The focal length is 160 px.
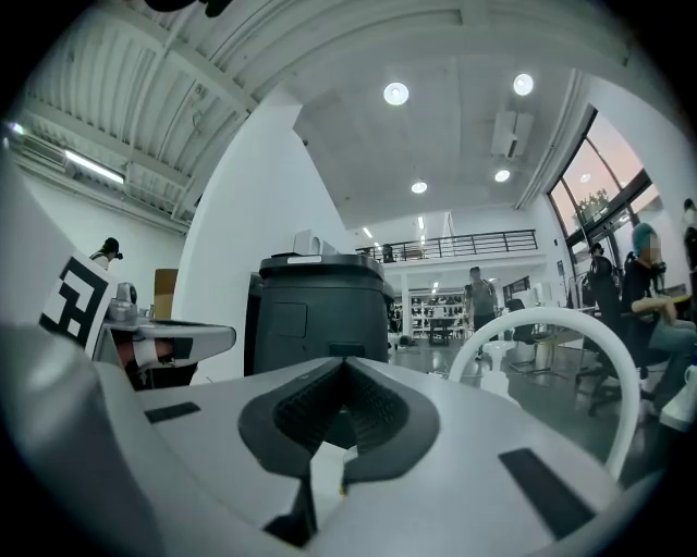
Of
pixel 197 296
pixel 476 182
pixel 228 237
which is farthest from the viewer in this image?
pixel 476 182

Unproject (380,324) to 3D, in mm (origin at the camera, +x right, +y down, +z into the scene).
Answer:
(109, 162, 547)

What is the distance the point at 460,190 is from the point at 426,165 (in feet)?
3.895

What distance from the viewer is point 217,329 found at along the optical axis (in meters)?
0.130

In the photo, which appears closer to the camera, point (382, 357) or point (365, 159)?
point (382, 357)

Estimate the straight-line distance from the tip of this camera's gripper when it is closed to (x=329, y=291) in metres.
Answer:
0.452

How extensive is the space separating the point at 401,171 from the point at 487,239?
9.190ft

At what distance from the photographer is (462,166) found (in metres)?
2.979

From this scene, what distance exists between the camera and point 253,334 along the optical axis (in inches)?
25.73

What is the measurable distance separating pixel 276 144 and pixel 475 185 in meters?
4.747

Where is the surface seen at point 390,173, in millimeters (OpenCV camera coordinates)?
(1049, -2638, 3684)

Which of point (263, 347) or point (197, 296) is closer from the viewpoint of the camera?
point (197, 296)

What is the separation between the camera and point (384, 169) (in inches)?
142.04

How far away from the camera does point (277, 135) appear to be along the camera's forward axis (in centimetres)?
67.6

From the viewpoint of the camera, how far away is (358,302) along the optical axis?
541mm

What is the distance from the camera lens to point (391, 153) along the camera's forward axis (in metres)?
3.216

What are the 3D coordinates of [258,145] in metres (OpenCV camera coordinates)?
(-0.418, -0.615, 0.581)

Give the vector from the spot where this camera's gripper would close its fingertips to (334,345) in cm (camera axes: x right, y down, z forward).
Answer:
(-3.8, 16.7, 40.4)

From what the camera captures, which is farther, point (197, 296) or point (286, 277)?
point (286, 277)

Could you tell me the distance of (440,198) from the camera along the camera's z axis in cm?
391.4

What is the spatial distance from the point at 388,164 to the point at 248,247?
4.150 metres

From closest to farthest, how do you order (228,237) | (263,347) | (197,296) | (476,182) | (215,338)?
(215,338)
(197,296)
(228,237)
(263,347)
(476,182)

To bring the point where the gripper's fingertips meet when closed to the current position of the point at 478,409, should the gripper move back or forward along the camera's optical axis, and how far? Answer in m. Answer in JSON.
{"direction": "back", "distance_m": 0.064}

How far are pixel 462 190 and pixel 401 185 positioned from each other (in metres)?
1.650

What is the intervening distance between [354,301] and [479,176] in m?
4.787

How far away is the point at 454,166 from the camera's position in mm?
3054

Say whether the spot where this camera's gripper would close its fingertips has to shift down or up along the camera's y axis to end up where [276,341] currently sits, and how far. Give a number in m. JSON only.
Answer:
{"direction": "down", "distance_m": 0.183}
